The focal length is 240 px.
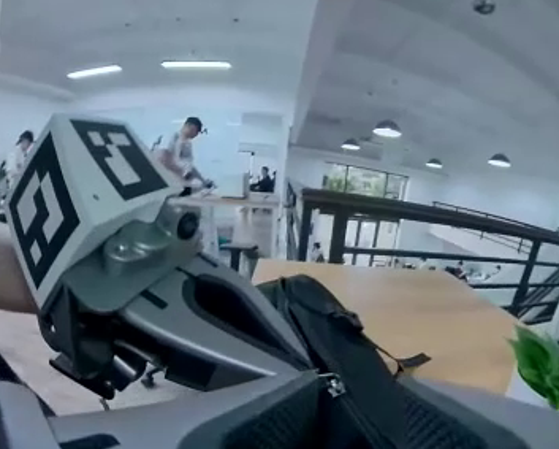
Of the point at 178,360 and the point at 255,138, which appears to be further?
the point at 255,138

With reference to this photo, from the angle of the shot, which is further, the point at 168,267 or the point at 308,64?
the point at 308,64

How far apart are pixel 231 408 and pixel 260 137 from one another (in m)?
5.48

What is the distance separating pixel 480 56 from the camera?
243.8 centimetres

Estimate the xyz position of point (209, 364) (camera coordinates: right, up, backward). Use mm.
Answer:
(-36, -64, -106)

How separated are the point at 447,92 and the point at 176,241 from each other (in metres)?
5.48

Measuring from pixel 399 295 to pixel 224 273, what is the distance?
619mm

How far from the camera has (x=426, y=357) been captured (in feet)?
1.15

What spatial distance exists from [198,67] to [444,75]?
14.852 feet

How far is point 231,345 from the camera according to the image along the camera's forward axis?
11.5cm

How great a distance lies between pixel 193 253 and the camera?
0.554 feet

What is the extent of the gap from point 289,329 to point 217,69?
5.34 meters

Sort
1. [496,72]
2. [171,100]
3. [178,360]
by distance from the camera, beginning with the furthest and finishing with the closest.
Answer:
[171,100] > [496,72] > [178,360]

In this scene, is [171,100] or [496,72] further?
[171,100]

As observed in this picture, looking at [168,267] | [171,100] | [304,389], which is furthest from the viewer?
[171,100]

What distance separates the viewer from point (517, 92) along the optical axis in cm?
262.2

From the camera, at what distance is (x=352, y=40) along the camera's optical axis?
3.33 meters

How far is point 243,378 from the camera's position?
108 mm

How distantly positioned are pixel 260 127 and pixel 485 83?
443.9 centimetres

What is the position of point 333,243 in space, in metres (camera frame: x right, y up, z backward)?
(0.225, -0.079, -0.998)

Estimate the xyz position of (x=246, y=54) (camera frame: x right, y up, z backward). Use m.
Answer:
(-0.732, 2.972, -4.000)

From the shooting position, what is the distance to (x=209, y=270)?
0.17 metres

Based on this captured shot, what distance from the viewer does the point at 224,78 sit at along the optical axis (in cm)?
451.8
